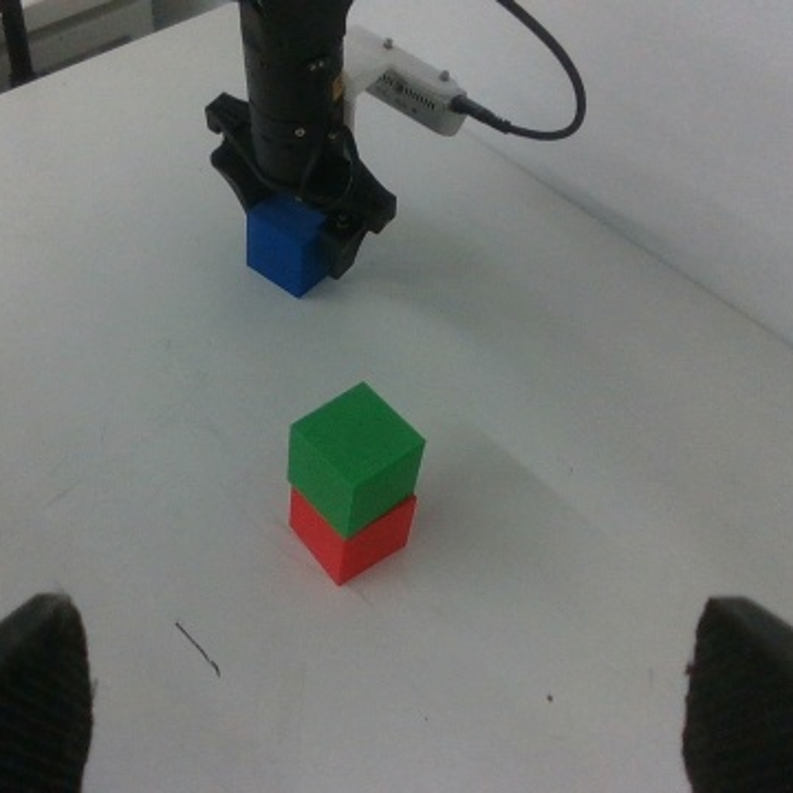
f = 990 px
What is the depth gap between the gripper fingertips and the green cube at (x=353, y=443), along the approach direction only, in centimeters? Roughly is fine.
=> ~36 cm
